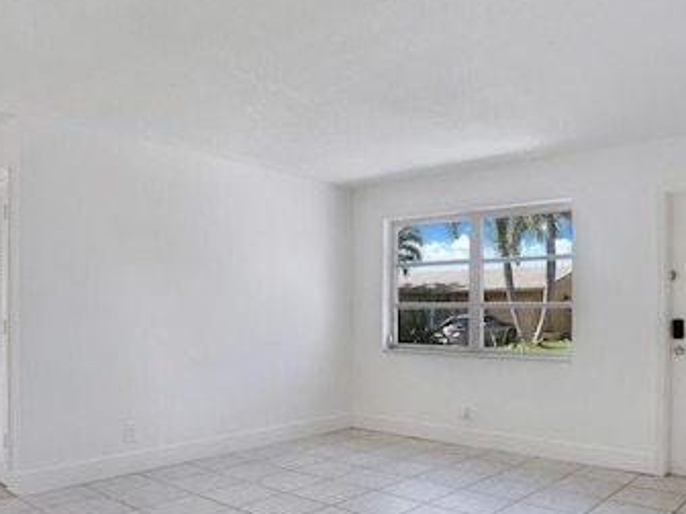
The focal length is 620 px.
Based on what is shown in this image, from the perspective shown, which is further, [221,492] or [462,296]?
[462,296]

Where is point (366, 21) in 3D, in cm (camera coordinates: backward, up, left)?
(-286, 104, -11)

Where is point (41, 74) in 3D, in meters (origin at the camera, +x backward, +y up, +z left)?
(-3.63, 0.99, 1.65)

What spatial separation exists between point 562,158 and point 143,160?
3.37 m

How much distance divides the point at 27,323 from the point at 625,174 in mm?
4497

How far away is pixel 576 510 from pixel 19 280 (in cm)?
394

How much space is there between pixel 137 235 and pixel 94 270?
1.44 feet

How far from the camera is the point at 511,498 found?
13.0 ft

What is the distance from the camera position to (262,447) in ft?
18.3

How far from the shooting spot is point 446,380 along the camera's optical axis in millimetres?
5815

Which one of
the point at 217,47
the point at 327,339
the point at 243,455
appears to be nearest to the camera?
the point at 217,47

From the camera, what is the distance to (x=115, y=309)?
4770mm

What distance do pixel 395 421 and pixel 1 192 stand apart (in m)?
3.94

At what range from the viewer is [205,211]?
5.41 metres

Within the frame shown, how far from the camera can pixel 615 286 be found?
15.7ft

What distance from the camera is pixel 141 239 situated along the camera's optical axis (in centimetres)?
498

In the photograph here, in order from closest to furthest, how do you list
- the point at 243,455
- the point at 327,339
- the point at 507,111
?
the point at 507,111 → the point at 243,455 → the point at 327,339

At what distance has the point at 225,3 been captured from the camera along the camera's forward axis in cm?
274

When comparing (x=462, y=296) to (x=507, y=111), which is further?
(x=462, y=296)

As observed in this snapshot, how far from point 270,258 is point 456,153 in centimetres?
198

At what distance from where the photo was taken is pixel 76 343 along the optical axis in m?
4.54

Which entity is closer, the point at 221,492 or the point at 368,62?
the point at 368,62

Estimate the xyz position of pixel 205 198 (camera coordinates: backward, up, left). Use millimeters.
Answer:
(-5417, 476, 1154)
